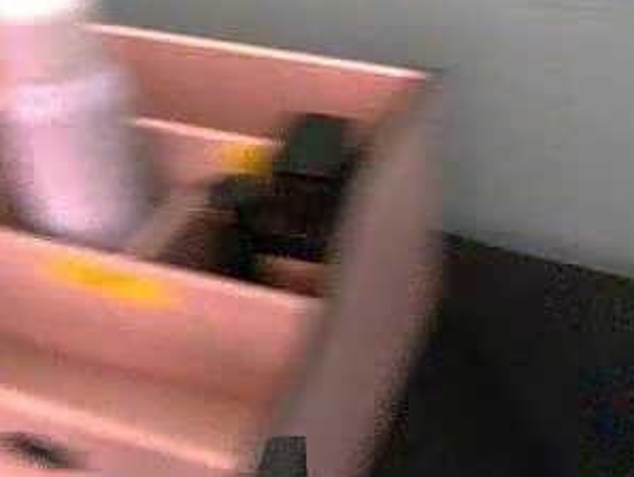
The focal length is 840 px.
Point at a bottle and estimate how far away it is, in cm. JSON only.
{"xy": [62, 99], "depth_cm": 29.2}
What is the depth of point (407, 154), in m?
0.334
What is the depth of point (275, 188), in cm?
28.8
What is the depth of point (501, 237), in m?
0.488
